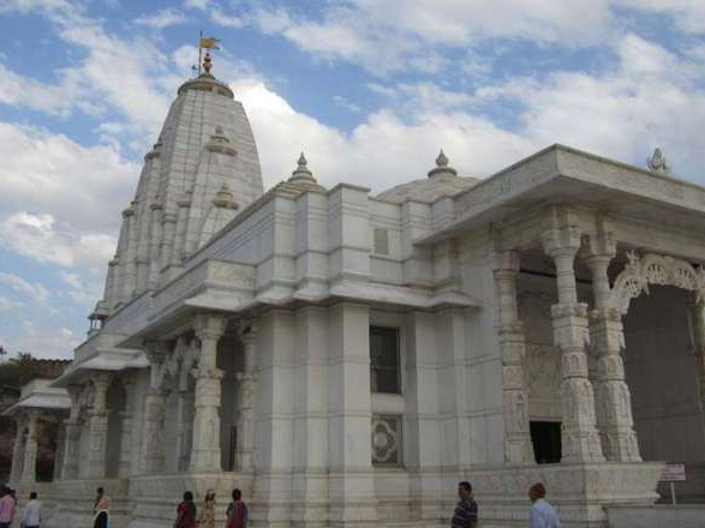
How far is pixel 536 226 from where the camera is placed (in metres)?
15.1

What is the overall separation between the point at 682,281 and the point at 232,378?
10.8 m

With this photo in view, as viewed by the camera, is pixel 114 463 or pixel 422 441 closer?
pixel 422 441

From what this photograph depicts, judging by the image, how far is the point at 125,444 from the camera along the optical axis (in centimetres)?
2435

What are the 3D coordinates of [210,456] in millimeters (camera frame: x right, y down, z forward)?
(-2861, 3891, 15243)

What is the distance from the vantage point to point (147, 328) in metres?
18.1

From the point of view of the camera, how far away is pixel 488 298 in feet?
52.5

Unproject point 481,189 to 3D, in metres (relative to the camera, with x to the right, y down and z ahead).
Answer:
(2.74, -1.60, 16.24)

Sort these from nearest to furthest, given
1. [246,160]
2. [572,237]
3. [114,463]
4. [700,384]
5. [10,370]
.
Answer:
[572,237], [700,384], [114,463], [246,160], [10,370]

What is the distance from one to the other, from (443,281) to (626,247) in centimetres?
390

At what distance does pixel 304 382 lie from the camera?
15.6 m

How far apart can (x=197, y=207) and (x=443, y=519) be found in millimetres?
17144

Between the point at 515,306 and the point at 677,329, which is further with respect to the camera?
the point at 677,329

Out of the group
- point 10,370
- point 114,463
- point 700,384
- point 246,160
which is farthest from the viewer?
point 10,370

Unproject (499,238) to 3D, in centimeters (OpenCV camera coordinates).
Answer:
(310, -55, 1607)

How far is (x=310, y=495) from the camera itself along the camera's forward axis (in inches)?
579

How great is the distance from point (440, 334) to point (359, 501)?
4.15 meters

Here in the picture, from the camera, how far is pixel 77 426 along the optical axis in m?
27.1

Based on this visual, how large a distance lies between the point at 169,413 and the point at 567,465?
1128cm

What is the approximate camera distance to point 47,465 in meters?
48.1

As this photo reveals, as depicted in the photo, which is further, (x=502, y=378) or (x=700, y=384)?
(x=700, y=384)

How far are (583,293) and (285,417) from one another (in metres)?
8.23

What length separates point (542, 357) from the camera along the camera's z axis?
57.3 ft
